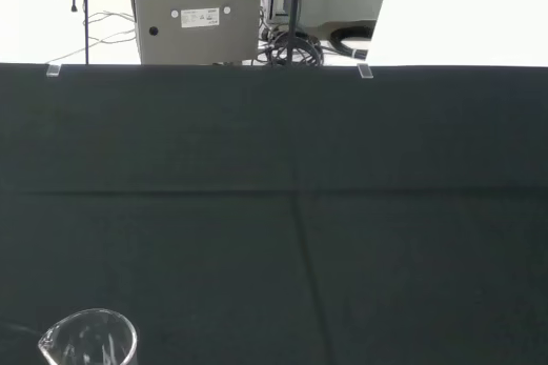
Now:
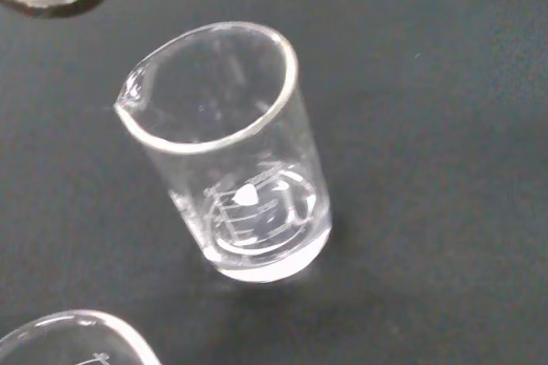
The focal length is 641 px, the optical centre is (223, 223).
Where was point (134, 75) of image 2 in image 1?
[52, 329]
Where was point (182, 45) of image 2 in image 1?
[76, 315]
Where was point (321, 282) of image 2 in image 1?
out of view
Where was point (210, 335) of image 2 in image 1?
out of view
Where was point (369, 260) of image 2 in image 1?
out of view
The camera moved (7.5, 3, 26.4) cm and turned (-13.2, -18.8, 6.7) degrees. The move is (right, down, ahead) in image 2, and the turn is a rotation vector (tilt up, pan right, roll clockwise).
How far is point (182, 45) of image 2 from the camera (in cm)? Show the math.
In image 1: (76, 315)
Lens distortion: small
With the camera's turn undone = (76, 315) rotated by (13.2, 18.8, -6.7) degrees = (293, 169)
Disparity in y = 169 - 45 = 124 px
Pixels from centre = 169 - 223 = -54 px
Depth = (focal length · move down - pixels from centre · move ahead) / disparity = (641 · 3 - (-54) · 26.4) / 124 = (1923 - (-1425.6)) / 124 = 3348.6 / 124 = 27.0 cm
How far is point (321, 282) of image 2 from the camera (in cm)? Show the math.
In image 1: out of view, so can't triangulate
Depth by eye ≈ 29.1 cm
